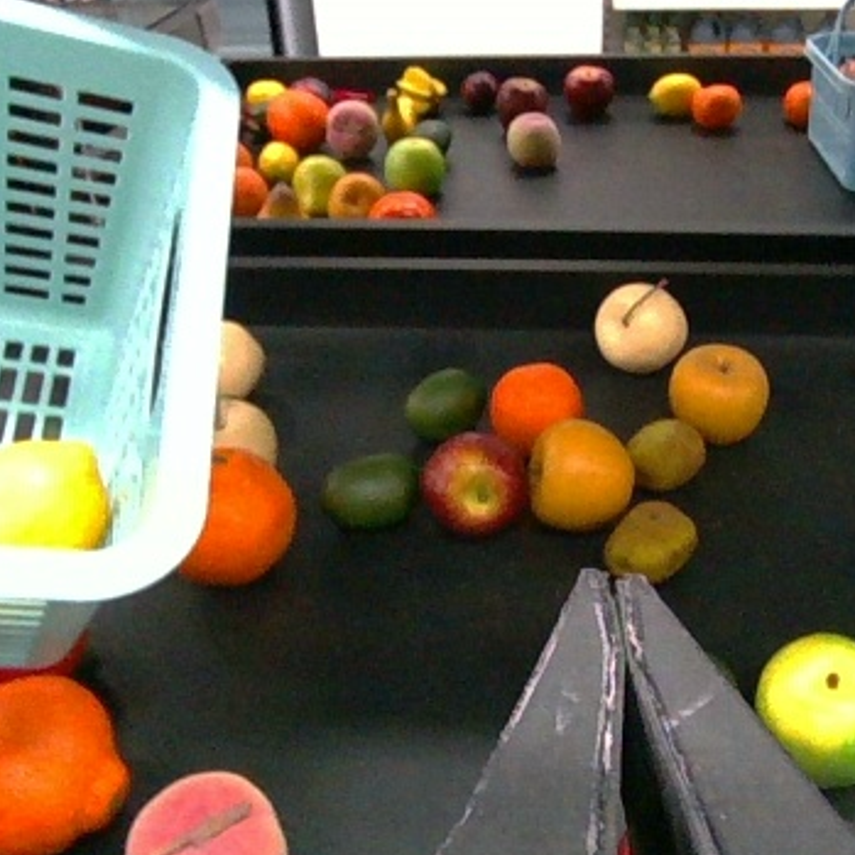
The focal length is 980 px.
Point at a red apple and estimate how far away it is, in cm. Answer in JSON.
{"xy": [471, 476], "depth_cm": 72.7}
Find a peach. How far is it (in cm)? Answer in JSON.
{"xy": [207, 841], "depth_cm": 47.4}
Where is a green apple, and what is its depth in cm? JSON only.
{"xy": [831, 701], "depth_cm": 55.4}
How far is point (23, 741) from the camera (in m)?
0.52
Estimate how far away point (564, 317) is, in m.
1.04
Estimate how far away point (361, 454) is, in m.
0.86
